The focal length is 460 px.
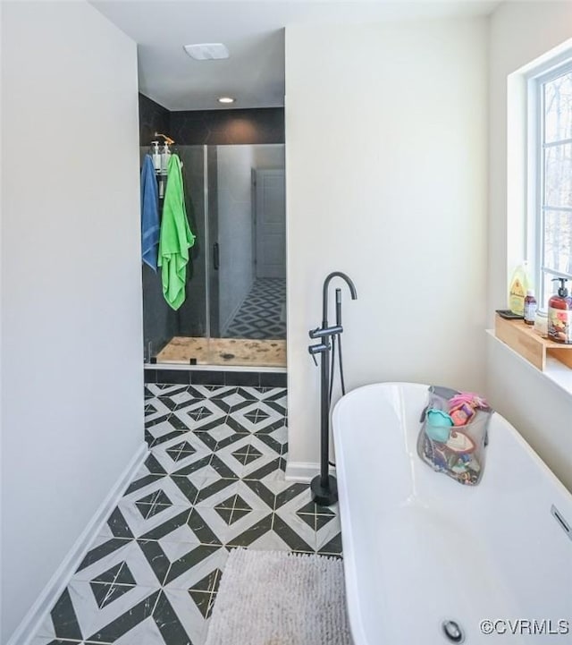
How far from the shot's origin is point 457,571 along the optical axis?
1835 millimetres

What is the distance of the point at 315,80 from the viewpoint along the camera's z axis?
2.41 metres

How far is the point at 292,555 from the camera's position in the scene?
6.88 feet

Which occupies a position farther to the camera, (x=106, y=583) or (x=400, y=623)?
(x=106, y=583)

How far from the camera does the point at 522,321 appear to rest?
2.11 m

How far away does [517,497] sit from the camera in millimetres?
1761

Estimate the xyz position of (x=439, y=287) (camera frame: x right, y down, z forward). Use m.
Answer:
(0.83, -0.19, 2.50)

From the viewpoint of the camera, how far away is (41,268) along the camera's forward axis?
177 cm

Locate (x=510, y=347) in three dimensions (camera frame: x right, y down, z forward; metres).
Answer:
(1.03, 0.11, 2.11)

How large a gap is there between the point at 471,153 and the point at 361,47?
79 centimetres

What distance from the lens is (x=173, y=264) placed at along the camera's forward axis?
373cm

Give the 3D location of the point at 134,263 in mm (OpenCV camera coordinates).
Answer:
(-901, -351, 2732)

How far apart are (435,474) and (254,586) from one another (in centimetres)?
97

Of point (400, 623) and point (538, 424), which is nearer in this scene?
point (400, 623)

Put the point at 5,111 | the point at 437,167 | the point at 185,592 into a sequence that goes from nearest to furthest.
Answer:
1. the point at 5,111
2. the point at 185,592
3. the point at 437,167

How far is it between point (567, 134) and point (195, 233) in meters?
3.07

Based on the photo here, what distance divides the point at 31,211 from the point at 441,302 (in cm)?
199

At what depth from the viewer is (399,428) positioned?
235 cm

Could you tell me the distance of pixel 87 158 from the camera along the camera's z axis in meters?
2.13

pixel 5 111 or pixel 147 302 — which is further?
pixel 147 302

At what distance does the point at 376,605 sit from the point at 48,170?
6.68 feet

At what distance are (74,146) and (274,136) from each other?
2.78 m

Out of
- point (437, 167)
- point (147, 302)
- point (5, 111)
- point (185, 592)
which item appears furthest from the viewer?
point (147, 302)
